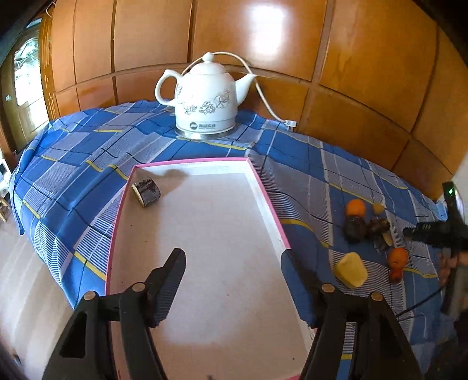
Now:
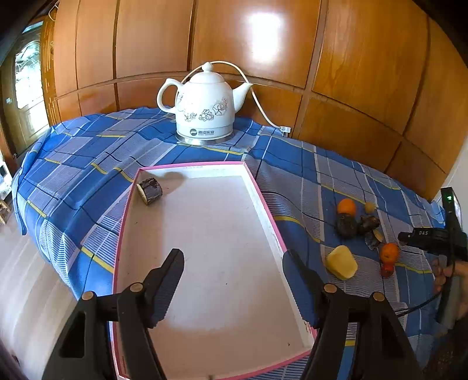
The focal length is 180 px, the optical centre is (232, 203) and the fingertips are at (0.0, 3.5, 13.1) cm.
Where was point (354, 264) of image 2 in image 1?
[364, 272]
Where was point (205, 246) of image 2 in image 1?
[206, 251]
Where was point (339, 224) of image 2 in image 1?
[348, 226]
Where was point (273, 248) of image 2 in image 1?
[277, 251]
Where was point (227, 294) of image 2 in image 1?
[228, 301]
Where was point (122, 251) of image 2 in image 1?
[115, 257]
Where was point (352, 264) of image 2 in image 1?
[362, 272]
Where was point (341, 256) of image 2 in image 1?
[351, 263]
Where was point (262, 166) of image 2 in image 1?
[267, 162]
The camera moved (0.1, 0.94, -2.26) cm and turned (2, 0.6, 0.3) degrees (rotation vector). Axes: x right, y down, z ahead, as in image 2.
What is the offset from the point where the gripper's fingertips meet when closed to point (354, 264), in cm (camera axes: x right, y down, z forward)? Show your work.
Match in image 1: (364, 272)
Lens distortion: too large to triangulate
Depth ≈ 18.5 cm
Right of the camera ≈ 15.9 cm
Down from the camera ≈ 7.9 cm
From the fingertips = (right, down, depth) - fingertips = (15.9, 7.9, 18.5) - (0.0, 3.5, 13.1) = (15.9, 4.4, 5.4) cm
Between the fingers? no
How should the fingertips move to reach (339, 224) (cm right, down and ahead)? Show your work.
Match in image 1: (348, 226)
Lens distortion: too large to triangulate
Depth ≈ 25.5 cm
Right of the camera ≈ 17.5 cm
Down from the camera ≈ 3.3 cm
From the fingertips = (right, down, depth) - fingertips = (17.5, 3.3, 25.5) - (0.0, 3.5, 13.1) = (17.5, -0.2, 12.4) cm
Between the fingers? no
